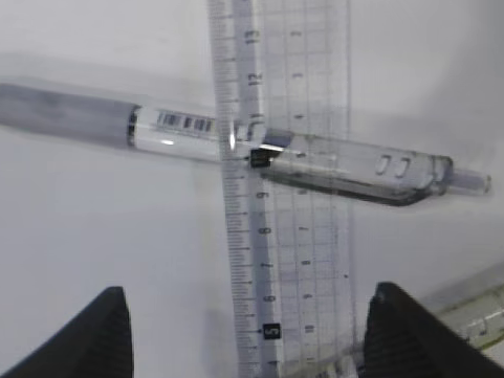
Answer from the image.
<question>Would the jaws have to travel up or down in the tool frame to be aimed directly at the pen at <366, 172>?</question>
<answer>For pointing at the pen at <366, 172>, the required vertical shift in gripper coordinates is up.</answer>
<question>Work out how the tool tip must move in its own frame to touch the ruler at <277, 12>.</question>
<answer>The fingertips need to go 0.9 cm to the right, 6.0 cm up and 4.2 cm forward.</answer>
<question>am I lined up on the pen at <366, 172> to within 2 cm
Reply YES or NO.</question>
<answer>NO</answer>
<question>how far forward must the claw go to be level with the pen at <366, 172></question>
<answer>Roughly 2.4 cm ahead of the tips.</answer>
